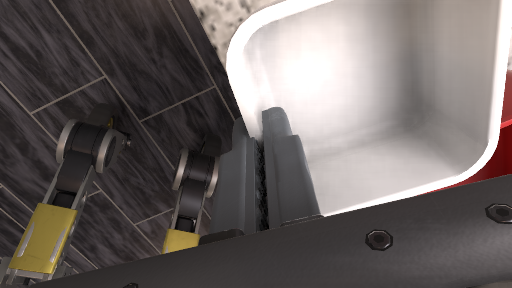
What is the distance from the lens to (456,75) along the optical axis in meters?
0.146

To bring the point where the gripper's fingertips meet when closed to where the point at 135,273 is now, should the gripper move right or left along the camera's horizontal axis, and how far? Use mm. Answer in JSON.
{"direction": "left", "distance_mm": 30}

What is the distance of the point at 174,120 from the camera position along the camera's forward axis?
3.780 ft

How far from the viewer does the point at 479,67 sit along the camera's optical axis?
0.130 metres

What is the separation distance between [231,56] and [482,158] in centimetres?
12.4

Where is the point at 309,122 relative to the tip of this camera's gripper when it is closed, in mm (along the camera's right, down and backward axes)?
(27, -5, -29)

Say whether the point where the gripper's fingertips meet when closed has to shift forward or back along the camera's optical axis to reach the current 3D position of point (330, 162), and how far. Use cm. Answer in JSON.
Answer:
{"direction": "forward", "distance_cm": 2.9}

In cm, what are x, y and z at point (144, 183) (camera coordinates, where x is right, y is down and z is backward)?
(-45.2, 16.0, -128.2)

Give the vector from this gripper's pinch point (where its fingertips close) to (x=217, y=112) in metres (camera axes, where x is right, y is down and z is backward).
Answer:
(-0.144, -0.108, -0.998)

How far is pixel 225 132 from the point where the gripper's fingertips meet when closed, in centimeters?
105.0

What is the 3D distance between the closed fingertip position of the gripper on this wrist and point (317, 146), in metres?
0.050

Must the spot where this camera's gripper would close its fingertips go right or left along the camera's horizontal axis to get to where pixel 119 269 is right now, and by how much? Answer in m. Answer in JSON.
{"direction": "left", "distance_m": 0.034}

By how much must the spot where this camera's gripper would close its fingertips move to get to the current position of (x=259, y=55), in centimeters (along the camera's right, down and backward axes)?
(-0.2, -3.7, -0.6)

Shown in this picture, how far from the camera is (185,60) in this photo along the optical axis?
1046 mm

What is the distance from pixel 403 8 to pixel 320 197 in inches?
4.01

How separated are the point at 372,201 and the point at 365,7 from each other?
3.69 inches

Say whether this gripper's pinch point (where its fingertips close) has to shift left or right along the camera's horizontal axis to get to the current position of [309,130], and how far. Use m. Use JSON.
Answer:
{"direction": "right", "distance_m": 0.027}

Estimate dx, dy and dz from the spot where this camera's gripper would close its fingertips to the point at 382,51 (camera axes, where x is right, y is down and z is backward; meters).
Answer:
(0.062, -0.041, -0.012)

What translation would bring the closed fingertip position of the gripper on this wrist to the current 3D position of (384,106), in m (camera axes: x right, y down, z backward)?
(0.070, -0.014, -0.028)

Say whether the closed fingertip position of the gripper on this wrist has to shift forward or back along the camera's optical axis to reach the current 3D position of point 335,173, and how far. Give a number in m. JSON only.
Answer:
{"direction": "forward", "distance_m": 0.022}
